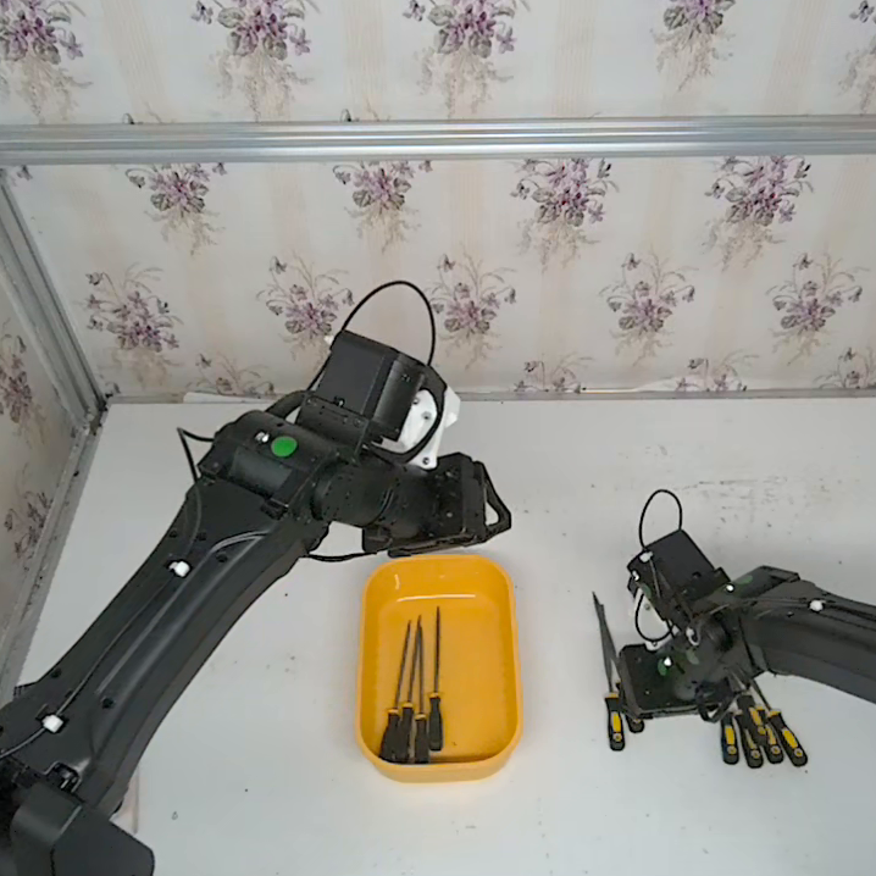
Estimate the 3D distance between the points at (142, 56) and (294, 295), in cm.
32.3
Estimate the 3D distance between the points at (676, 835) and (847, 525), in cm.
46.0
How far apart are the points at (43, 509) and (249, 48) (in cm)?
63.3
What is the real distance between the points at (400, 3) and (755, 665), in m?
0.713
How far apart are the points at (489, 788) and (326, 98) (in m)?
0.741
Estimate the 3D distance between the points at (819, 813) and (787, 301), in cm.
64.0
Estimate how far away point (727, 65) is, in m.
0.937
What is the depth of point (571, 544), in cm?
108.7
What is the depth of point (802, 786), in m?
0.895
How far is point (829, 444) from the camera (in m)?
1.191
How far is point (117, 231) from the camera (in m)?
1.069
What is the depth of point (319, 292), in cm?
114.3
